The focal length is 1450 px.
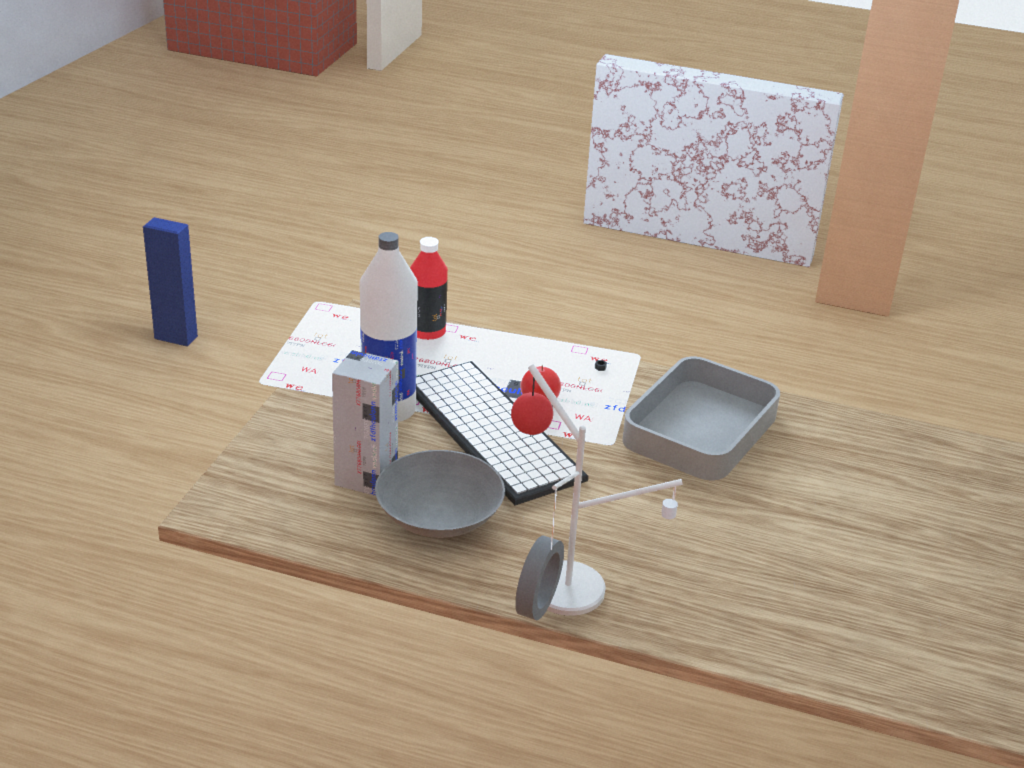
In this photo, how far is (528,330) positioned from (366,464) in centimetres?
190.7

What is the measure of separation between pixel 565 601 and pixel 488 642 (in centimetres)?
104.9

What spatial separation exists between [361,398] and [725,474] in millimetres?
579

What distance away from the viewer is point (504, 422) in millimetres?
2298

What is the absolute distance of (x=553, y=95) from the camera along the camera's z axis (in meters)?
5.39

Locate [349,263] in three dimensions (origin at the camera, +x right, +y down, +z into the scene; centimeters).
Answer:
(-47.7, -35.4, 425.8)

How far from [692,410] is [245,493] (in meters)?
0.74

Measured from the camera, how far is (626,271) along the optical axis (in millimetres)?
4298

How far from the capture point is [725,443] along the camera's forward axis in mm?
2300

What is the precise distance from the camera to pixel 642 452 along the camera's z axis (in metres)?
2.26

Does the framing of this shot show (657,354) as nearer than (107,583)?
No

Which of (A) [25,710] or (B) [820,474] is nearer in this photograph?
(B) [820,474]

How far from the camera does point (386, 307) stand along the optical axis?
2187 mm

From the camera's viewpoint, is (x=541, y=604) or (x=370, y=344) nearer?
(x=541, y=604)

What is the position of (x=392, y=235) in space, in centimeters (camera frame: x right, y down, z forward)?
(-17.9, -22.2, 217.3)

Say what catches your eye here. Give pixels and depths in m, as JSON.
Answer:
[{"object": "tray", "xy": [701, 417], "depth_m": 2.357}, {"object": "box", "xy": [364, 419], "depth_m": 2.080}]

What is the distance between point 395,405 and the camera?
2123mm

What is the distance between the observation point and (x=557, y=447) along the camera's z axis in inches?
88.57
